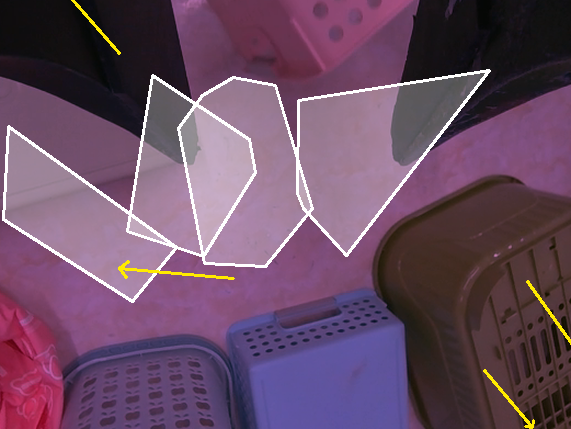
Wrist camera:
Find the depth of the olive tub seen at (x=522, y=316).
47.3cm

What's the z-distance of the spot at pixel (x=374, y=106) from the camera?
53.1cm

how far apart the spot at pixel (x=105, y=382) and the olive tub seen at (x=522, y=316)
45.6cm

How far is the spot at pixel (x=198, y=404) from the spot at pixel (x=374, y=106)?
39.1cm

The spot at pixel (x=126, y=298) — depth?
48.1cm

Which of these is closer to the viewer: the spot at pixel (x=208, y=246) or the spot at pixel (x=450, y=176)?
the spot at pixel (x=208, y=246)

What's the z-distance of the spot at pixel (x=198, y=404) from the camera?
42.2cm

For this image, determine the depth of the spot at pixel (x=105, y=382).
44.6cm

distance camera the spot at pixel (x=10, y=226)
42.9cm

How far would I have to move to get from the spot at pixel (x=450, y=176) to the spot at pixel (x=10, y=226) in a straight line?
53.3cm

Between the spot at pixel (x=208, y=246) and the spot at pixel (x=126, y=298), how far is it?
10.9cm

